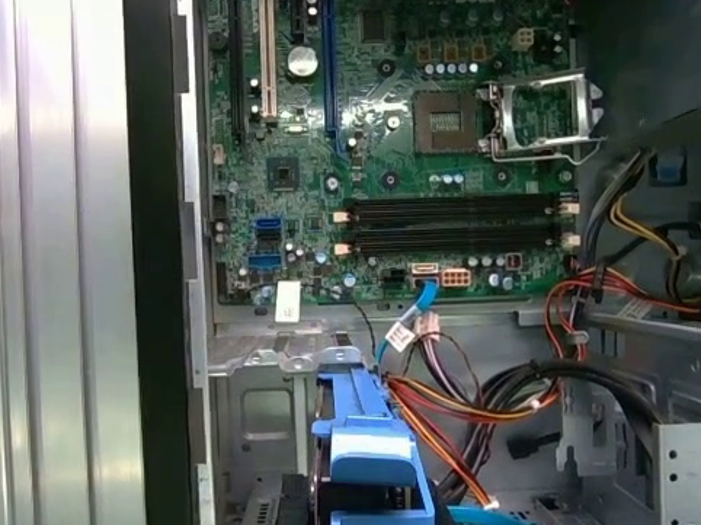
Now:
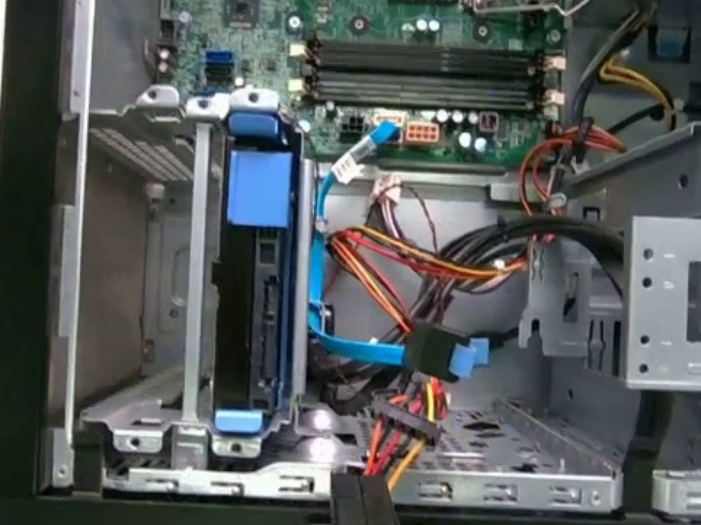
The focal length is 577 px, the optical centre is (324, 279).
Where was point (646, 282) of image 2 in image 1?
[673, 477]
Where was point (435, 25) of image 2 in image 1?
[459, 178]
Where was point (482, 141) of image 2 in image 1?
[509, 279]
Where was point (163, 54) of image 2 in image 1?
[219, 227]
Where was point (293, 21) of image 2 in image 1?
[330, 181]
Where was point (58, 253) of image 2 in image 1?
[197, 503]
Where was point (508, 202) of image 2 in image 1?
[534, 326]
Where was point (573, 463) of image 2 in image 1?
out of view
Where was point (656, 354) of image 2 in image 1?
out of view
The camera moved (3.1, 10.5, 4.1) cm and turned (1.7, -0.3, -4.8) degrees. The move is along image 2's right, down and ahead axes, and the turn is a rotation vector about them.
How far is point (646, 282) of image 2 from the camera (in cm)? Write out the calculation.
Same point in image 1: (673, 477)
Lens distortion: small
Without the rotation = (673, 477) rotated by (-1.7, 0.3, 4.8) degrees = (662, 526)
Shift in y = 526 - 282 = 244 px
Pixels from centre = 526 - 279 = 247 px
Depth = (focal length · move down - pixels from centre · move ahead) / shift = (577 · 10.5 - 247 · 4.1) / 244 = (6058.5 - 1012.7) / 244 = 5045.8 / 244 = 20.7 cm
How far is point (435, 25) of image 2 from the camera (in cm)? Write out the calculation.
Same point in image 1: (459, 178)
Lens distortion: small
Without the rotation = (459, 178) rotated by (-1.7, 0.3, 4.8) degrees = (469, 207)
Shift in y = 207 - 25 = 182 px
Pixels from centre = 207 - 279 = -72 px
Depth = (focal length · move down - pixels from centre · move ahead) / shift = (577 · 10.5 - (-72) · 4.1) / 182 = (6058.5 - (-295.2)) / 182 = 6353.7 / 182 = 34.9 cm
